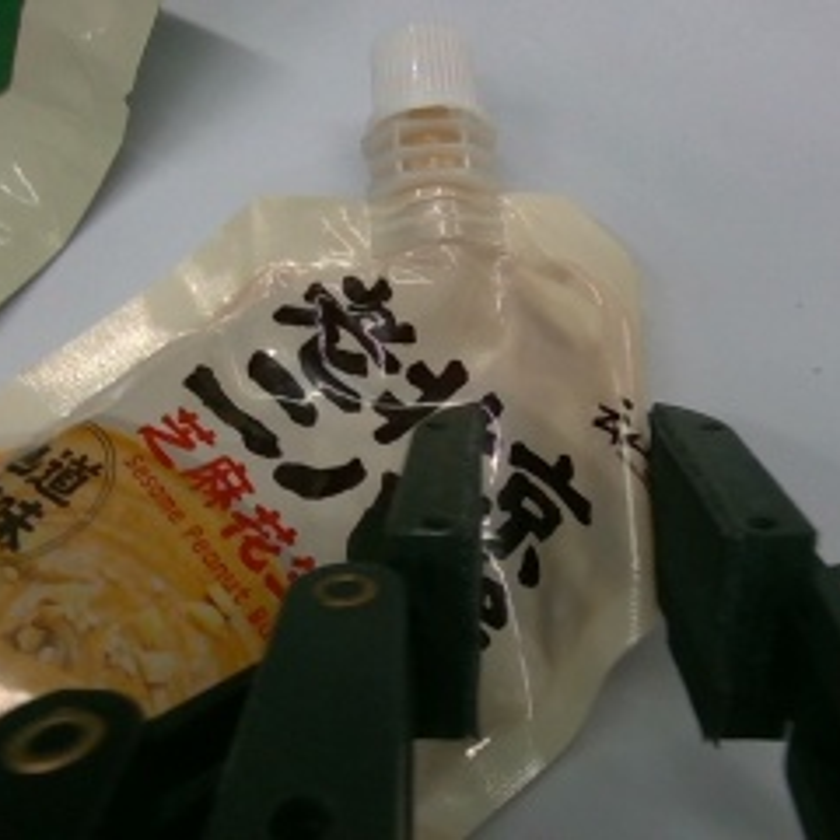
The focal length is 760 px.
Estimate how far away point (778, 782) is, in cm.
10.0
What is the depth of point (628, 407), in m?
0.10
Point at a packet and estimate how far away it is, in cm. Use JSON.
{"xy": [85, 544], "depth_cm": 8.1}
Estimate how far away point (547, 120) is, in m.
0.15
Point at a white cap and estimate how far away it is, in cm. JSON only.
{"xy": [421, 57], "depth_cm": 11.2}
